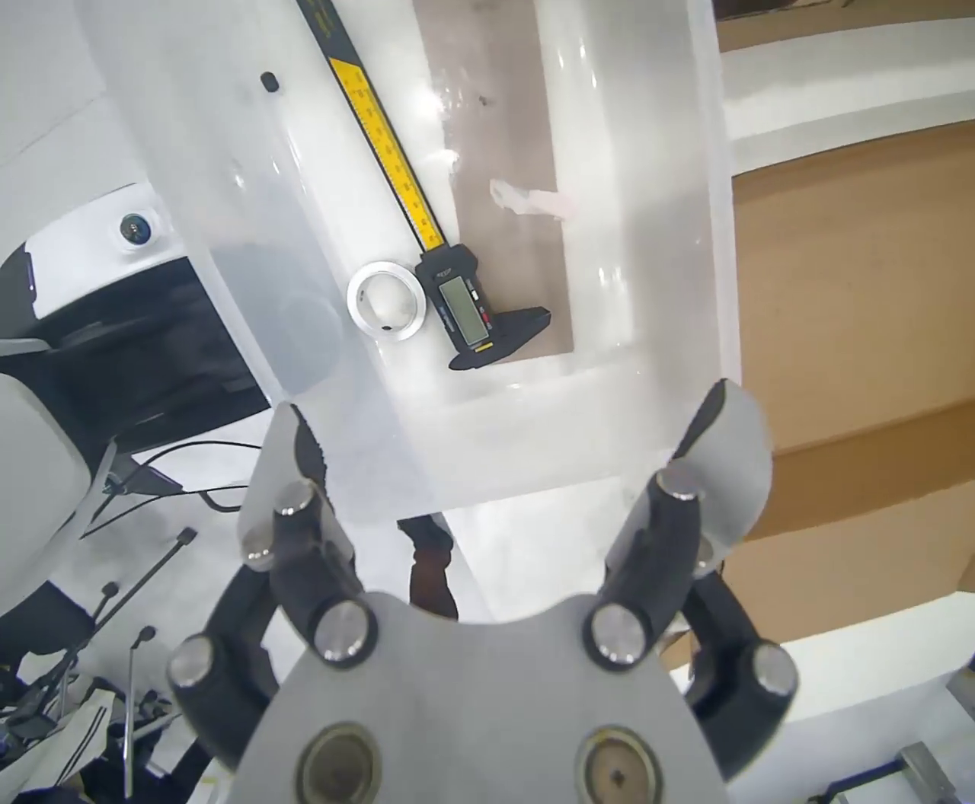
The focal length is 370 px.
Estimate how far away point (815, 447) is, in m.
0.269
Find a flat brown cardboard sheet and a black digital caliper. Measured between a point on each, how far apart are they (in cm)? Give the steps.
Flat brown cardboard sheet: at (502, 138), depth ≈ 19.5 cm
Black digital caliper: at (457, 304), depth ≈ 21.7 cm
Offset across the image ≈ 9.0 cm
Depth offset = 21.7 − 19.5 = 2.2 cm
Straight-line distance = √(offset across the image² + depth offset²) = √(9.0² + 2.2²) = 9.3 cm
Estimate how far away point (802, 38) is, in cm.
16.8
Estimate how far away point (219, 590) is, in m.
1.390
